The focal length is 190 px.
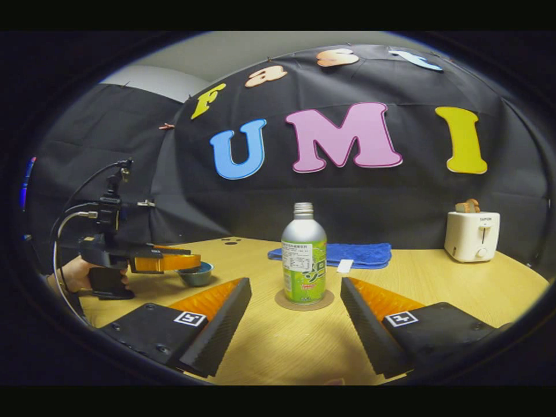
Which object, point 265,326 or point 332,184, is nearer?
point 265,326

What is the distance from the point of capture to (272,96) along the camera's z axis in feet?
2.089

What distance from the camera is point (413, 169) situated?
1.480ft

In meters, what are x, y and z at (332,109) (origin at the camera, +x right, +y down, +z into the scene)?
(0.178, -0.396, 0.541)

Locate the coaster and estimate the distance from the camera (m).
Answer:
[304, 307], 0.243 m

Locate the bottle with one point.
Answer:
[304, 260]

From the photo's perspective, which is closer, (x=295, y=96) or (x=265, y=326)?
(x=265, y=326)

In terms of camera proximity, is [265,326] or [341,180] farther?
[341,180]

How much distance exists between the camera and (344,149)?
54.9 centimetres

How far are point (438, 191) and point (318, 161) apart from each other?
42.3 cm

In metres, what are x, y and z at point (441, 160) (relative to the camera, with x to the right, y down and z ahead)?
(0.507, -0.182, 0.395)

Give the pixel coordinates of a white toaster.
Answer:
[472,234]

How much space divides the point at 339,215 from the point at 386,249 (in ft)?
0.661

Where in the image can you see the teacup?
(196, 273)

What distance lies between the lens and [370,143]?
505 mm

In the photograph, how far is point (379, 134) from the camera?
48.4 cm

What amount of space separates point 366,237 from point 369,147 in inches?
13.17

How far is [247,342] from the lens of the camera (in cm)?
16.3

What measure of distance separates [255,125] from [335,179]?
1.355ft

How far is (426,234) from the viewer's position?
45.6cm

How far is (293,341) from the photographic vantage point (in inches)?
6.43
